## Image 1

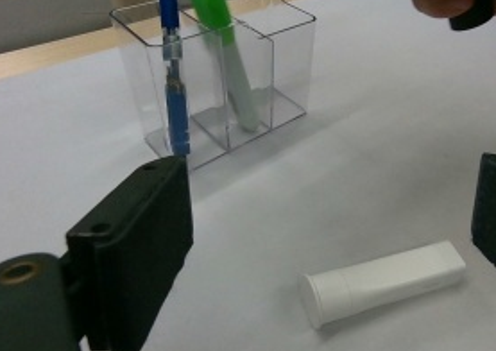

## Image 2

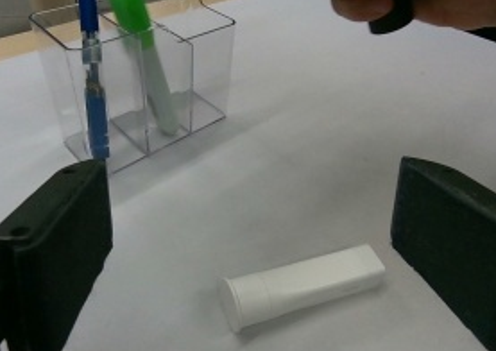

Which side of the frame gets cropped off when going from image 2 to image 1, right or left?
right
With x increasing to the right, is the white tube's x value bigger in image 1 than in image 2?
yes
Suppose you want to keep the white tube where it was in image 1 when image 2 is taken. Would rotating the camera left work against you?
no
